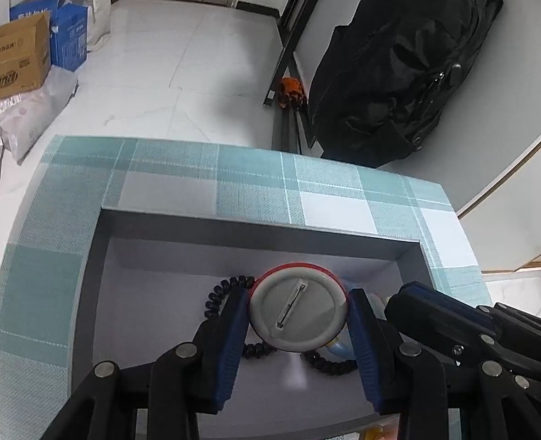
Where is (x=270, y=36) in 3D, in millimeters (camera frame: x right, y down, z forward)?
(-28, -1201, 1567)

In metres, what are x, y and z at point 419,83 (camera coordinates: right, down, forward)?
(0.209, -0.200, 0.332)

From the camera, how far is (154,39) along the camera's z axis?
1.156 m

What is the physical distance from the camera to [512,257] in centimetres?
65.2

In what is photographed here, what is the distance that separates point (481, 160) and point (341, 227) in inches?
11.49

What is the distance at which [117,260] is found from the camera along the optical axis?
0.144 m

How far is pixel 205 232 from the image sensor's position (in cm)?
13.4

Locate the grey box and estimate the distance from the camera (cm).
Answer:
[251, 227], 13.4 cm

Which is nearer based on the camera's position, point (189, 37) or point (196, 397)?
point (196, 397)

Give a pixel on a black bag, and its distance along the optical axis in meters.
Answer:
[402, 52], 0.312 meters

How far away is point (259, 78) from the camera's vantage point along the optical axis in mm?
1168

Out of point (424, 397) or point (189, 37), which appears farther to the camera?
point (189, 37)

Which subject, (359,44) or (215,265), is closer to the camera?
(215,265)

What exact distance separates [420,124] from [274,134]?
2.102 feet

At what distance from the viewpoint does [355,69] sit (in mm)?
395

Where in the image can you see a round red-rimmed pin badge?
(297,309)

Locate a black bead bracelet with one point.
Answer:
(223, 291)

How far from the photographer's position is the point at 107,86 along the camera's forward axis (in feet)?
2.852

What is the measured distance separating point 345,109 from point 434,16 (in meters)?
0.219

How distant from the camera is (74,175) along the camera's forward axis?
0.180 metres

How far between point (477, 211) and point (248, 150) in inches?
15.39
